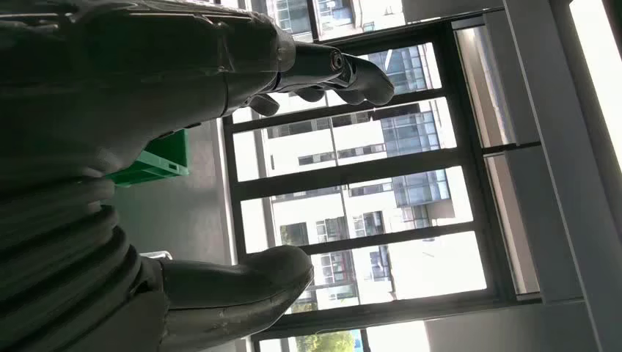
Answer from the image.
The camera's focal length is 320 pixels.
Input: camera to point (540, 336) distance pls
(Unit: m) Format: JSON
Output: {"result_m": 1.802}
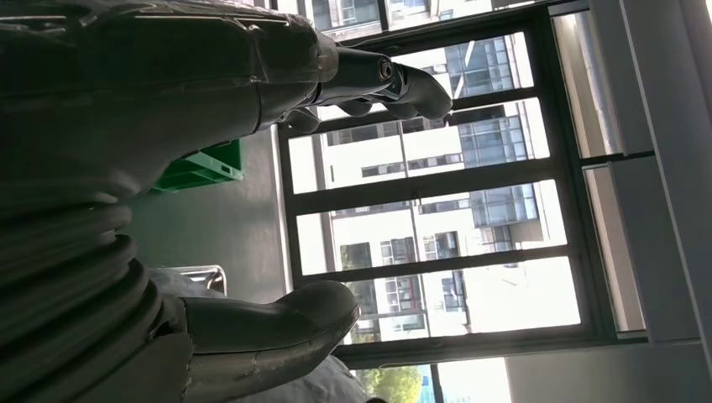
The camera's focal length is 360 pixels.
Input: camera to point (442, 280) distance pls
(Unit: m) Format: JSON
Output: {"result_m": 2.097}
